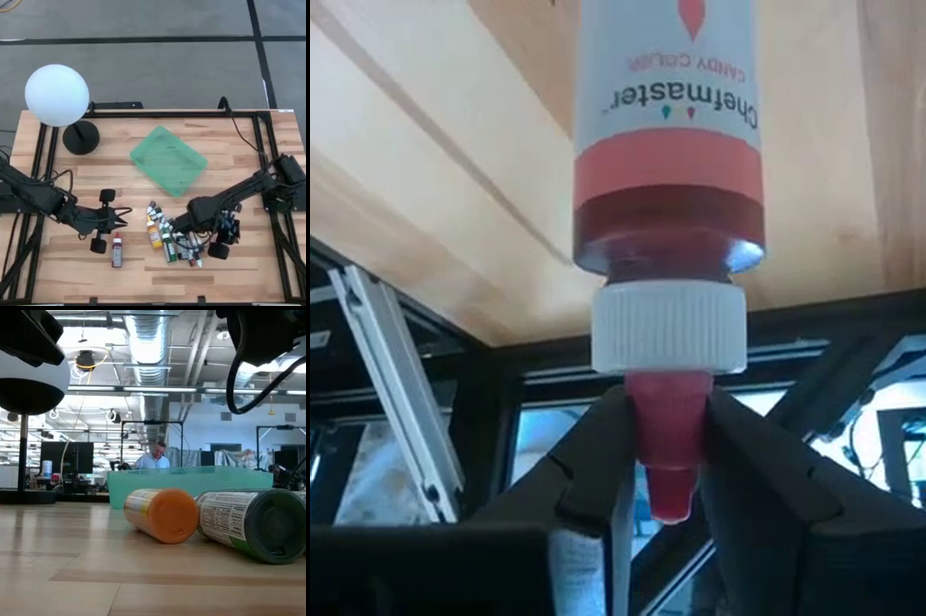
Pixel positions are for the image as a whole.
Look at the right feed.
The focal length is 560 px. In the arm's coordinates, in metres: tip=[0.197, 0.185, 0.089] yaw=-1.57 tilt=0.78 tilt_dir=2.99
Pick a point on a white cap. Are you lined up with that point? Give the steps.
White cap: at (668, 329)
Spot straight below the gripper: (703, 53)
Gap right in the image ≈ -0.002 m
Gap up in the image ≈ 0.024 m (measured in the arm's xy plane; from this camera angle, the point appears below the landing spot)
Image right, in the arm's axes = (cos(yaw), sin(yaw)) = (cos(-1.57), sin(-1.57)) = (0.001, -1.000)
Image up, in the arm's axes = (-sin(yaw), cos(yaw)) = (1.000, 0.001)
Move = gap right · image right + gap up · image up = -0.002 · (0.001, -1.000) + 0.024 · (1.000, 0.001) = (0.024, 0.002) m
Target = tip + move = (0.197, 0.185) + (0.024, 0.002) = (0.221, 0.187) m
Length of the move = √(0.024² + 0.002²) = 0.024 m
Lined up (within 0.02 m)? 0.024 ≥ 0.02, so no
